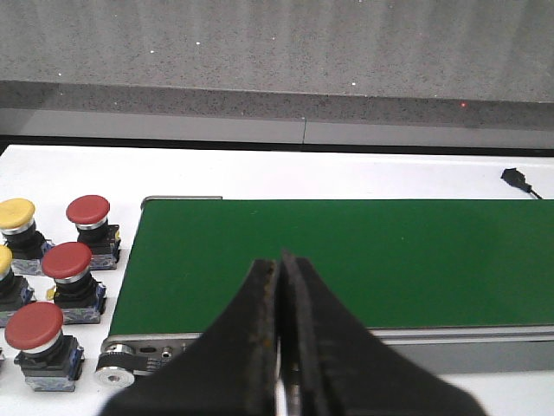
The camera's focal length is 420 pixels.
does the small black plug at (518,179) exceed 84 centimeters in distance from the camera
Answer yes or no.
no
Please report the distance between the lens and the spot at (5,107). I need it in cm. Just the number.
56.9
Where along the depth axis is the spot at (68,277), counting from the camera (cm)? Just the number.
34.6
